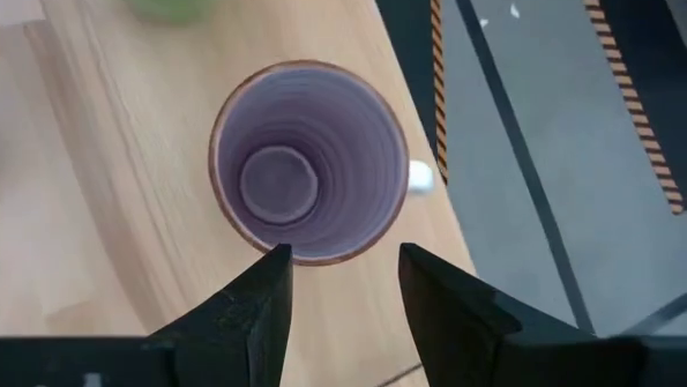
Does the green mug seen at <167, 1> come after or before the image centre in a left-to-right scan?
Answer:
before
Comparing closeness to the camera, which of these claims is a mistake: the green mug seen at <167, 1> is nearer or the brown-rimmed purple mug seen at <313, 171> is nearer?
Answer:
the green mug is nearer
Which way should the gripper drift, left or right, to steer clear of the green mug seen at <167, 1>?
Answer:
right
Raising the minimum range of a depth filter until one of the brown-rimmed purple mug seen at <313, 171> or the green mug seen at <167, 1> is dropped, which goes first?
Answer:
the brown-rimmed purple mug
